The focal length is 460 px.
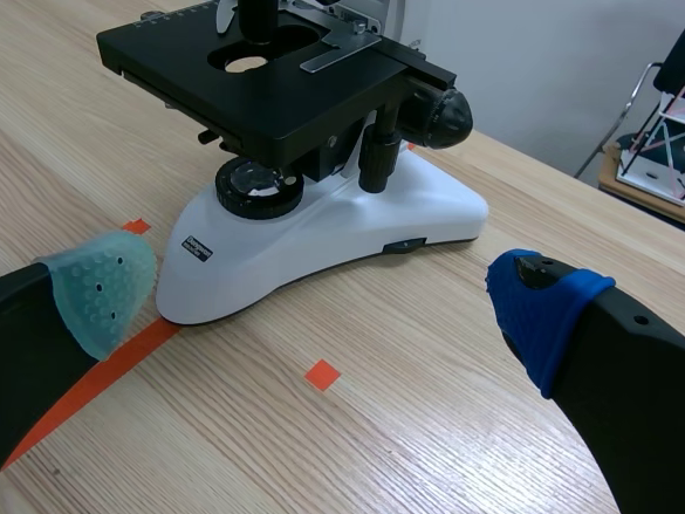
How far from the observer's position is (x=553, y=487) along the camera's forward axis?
300mm

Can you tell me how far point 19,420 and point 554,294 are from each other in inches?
4.18

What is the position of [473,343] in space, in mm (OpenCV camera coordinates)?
(107, 70, 370)

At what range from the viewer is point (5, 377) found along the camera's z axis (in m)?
0.08

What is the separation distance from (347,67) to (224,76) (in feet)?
0.23

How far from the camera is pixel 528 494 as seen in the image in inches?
11.63

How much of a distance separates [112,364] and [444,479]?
9.42 inches

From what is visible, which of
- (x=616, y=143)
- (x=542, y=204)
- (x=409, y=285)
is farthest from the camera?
(x=616, y=143)

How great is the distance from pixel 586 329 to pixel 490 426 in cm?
26.8

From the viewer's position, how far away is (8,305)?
8.0 centimetres

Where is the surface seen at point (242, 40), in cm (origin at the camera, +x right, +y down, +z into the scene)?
(-5.8, -12.6, 26.6)

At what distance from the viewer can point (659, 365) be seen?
0.07 meters

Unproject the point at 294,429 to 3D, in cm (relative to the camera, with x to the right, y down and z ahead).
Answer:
(-3.2, 11.5, 30.7)

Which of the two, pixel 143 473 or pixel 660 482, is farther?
pixel 143 473

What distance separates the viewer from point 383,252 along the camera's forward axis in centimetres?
40.7

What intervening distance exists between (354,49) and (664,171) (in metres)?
1.13

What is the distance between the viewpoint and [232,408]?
313mm

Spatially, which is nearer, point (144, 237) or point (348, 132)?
point (348, 132)

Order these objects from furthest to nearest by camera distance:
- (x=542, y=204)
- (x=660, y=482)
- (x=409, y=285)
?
(x=542, y=204)
(x=409, y=285)
(x=660, y=482)

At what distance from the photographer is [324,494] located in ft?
0.93

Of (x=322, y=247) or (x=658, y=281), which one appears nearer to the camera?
(x=322, y=247)

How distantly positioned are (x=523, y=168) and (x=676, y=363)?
0.52 meters

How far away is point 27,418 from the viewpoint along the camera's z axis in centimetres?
8.8
